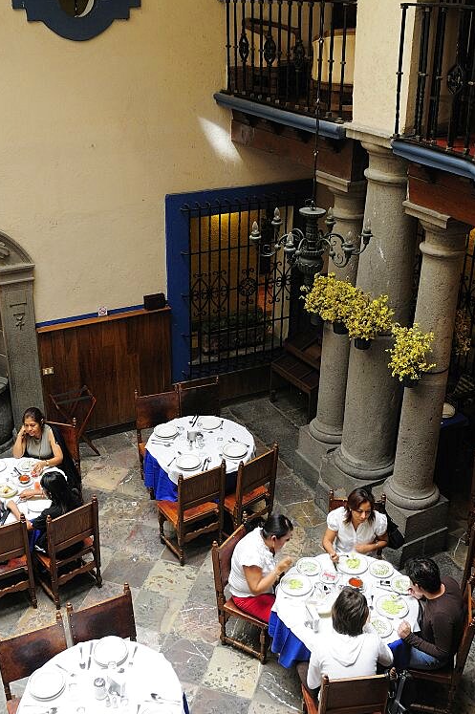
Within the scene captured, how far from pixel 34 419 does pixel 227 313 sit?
8.88 ft

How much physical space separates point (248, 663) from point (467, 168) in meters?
3.80

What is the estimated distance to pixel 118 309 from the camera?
825 cm

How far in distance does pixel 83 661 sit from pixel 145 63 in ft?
17.9

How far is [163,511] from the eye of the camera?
681cm

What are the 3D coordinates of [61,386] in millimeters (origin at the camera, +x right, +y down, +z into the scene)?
(-1856, 311, 8146)

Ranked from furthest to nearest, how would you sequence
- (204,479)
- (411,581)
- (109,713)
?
1. (204,479)
2. (411,581)
3. (109,713)

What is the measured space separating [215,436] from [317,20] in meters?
4.53

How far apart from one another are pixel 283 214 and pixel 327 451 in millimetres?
3005

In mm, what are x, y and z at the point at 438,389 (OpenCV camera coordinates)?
(1605, 257, 6267)

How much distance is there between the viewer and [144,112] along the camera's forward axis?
25.1ft

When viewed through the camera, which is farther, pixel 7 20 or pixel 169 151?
pixel 169 151

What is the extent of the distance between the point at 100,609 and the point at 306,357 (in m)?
4.51

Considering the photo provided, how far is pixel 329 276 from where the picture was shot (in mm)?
6551

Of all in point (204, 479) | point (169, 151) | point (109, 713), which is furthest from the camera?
point (169, 151)

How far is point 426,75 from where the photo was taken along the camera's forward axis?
530 centimetres

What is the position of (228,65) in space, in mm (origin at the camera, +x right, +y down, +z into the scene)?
(-88, -3019, 7889)

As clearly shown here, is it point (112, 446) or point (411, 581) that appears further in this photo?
point (112, 446)

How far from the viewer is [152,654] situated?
490 cm

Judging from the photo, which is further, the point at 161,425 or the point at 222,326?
the point at 222,326

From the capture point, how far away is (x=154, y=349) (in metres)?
8.57

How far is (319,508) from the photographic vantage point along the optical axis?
7.48 metres

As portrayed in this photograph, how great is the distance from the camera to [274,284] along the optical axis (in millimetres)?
8736
